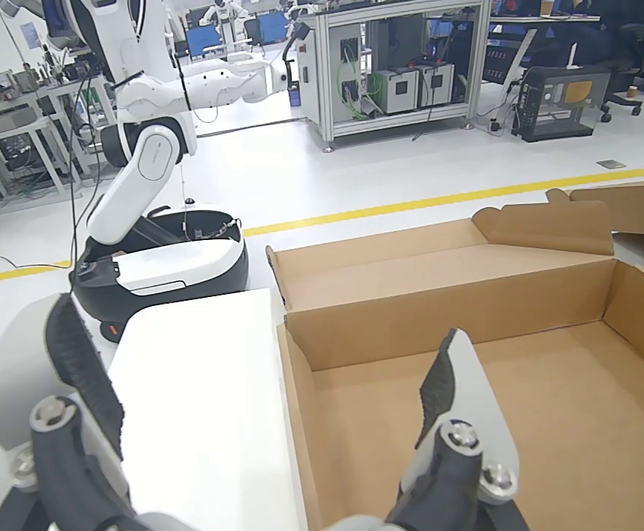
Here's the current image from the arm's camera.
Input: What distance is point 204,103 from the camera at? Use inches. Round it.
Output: 39 inches
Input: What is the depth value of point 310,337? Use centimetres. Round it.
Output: 33 centimetres
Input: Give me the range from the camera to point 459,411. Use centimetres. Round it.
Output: 9 centimetres
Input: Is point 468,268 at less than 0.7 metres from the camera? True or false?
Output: True
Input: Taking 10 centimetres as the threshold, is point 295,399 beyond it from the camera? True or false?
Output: True
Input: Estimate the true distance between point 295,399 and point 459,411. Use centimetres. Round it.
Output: 16 centimetres
